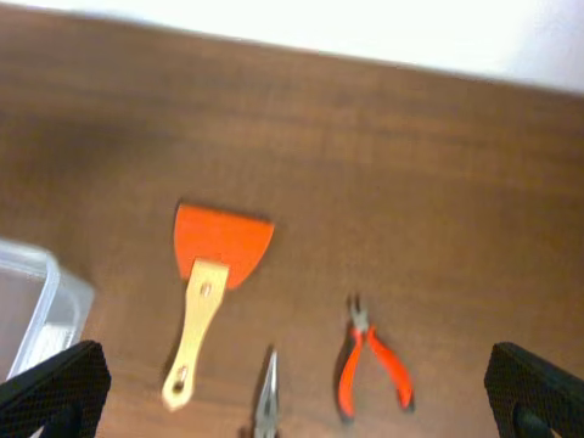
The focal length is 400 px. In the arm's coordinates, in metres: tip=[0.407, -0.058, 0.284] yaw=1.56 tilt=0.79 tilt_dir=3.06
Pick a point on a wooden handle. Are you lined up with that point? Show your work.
Wooden handle: at (208, 286)
Where the gripper would land, going straight down: (272, 364)
Error right in the picture ≈ -0.063 m
Error up in the picture ≈ 0.068 m
Picture right, in the arm's axes = (cos(yaw), sin(yaw)) = (cos(1.56), sin(1.56)) = (0.011, 1.000)
Picture up, in the arm's axes = (-sin(yaw), cos(yaw)) = (-1.000, 0.011)
Move = error right × picture right + error up × picture up = -0.063 × (0.011, 1.000) + 0.068 × (-1.000, 0.011) = (-0.069, -0.062) m
Goal = tip + move = (0.407, -0.058) + (-0.069, -0.062) = (0.338, -0.120) m
Distance to move = √((-0.069)² + (-0.062)²) = 0.093 m
Lined up (within 0.02 m)? 0.093 ≥ 0.02, so no
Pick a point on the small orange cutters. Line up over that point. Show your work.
Small orange cutters: at (391, 366)
Where the gripper would land, going straight down: (272, 364)
Error right in the picture ≈ 0.111 m
Error up in the picture ≈ -0.001 m
Picture right, in the arm's axes = (cos(yaw), sin(yaw)) = (cos(1.56), sin(1.56)) = (0.011, 1.000)
Picture up, in the arm's axes = (-sin(yaw), cos(yaw)) = (-1.000, 0.011)
Move = error right × picture right + error up × picture up = 0.111 × (0.011, 1.000) + (-0.001) × (-1.000, 0.011) = (0.002, 0.111) m
Goal = tip + move = (0.407, -0.058) + (0.002, 0.111) = (0.409, 0.053) m
Distance to move = √(0.002² + 0.111²) = 0.111 m
Already lined up (within 0.02 m)? 0.111 ≥ 0.02, so no
